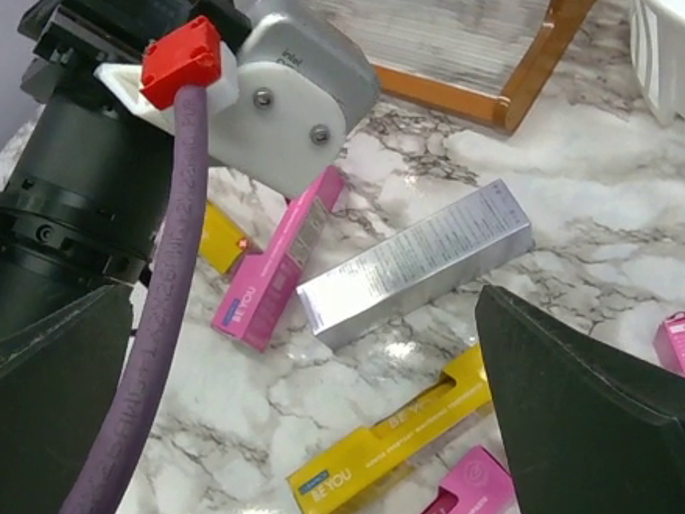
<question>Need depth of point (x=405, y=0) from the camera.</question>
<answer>About 59cm.</answer>
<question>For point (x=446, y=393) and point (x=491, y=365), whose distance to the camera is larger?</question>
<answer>Point (x=446, y=393).</answer>
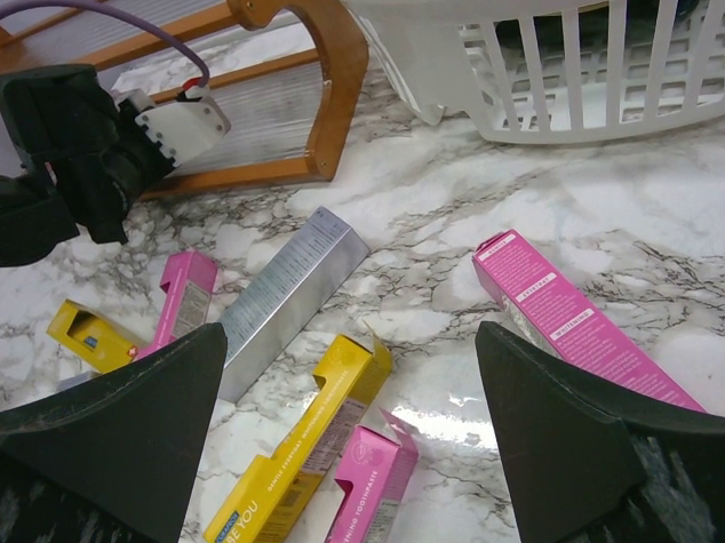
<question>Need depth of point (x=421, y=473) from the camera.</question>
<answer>About 28cm.</answer>
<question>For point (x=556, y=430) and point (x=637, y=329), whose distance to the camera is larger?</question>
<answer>Point (x=637, y=329).</answer>
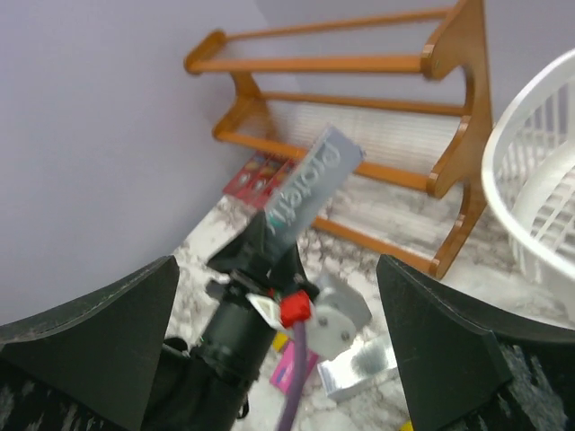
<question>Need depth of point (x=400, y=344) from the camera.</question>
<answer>About 12cm.</answer>
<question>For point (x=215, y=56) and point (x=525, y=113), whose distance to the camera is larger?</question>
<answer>Point (x=215, y=56).</answer>
